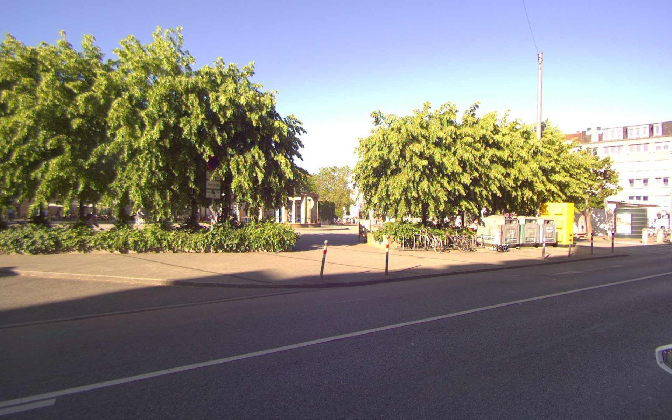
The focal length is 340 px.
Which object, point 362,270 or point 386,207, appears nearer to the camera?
point 362,270

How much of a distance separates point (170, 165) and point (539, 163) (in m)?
18.7

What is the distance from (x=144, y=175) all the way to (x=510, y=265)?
41.8ft

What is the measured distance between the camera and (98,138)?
12.2 m

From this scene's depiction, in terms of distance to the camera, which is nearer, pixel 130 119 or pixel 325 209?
pixel 130 119

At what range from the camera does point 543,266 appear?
11491mm

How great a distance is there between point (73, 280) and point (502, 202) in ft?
66.3

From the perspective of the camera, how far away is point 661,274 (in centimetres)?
935

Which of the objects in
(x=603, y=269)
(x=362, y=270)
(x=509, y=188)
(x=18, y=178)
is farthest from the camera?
(x=509, y=188)

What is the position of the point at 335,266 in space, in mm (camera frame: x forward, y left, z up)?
(10544, 80, -1578)

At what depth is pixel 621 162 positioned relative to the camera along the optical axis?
2603 inches

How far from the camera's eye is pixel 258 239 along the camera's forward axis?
13.8m

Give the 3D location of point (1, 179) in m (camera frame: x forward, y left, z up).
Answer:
(11.28, 11.02, 1.05)

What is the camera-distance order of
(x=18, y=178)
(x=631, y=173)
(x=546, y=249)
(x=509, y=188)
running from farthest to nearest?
(x=631, y=173), (x=509, y=188), (x=546, y=249), (x=18, y=178)

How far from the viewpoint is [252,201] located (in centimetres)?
1418

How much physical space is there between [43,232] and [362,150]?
13.6 m

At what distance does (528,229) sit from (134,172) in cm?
1811

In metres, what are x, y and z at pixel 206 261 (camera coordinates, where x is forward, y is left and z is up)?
(10.55, 4.05, -1.46)

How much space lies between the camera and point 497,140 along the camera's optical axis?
59.2 ft

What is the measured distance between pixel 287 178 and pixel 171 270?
23.7 ft

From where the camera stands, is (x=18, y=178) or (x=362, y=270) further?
(x=18, y=178)

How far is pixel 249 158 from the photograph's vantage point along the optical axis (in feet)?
43.2

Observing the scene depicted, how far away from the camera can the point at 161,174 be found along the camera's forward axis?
12924mm
